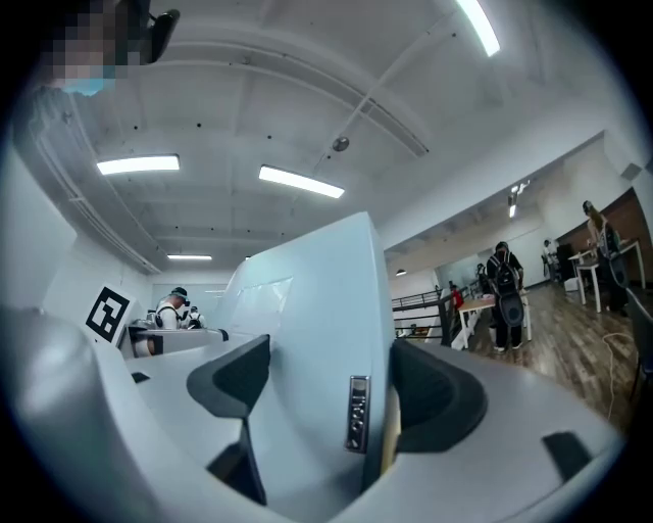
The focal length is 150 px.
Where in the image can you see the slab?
(316,347)

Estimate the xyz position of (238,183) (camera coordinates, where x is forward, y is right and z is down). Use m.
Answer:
(2.764, -1.904, -1.640)

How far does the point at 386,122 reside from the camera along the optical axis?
1.76 meters

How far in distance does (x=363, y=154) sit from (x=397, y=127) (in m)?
0.82

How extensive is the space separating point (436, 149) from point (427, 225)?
1448 mm

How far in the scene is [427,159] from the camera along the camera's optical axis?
2.27m

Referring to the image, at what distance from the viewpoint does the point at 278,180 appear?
183.6 cm

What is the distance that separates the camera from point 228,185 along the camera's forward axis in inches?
107.86

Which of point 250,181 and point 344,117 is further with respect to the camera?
point 250,181

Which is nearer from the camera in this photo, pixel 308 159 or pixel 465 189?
pixel 465 189

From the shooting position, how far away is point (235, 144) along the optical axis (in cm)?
196.8

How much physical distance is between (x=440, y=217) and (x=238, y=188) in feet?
13.00

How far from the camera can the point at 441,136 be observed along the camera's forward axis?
1893 millimetres

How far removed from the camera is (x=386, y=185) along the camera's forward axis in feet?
10.14

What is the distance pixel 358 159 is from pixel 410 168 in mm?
1051

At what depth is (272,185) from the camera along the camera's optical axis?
3015 mm

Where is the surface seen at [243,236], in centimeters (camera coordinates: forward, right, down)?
(459.0, -277.2, -80.6)

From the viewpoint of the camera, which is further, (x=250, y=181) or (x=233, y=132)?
(x=250, y=181)
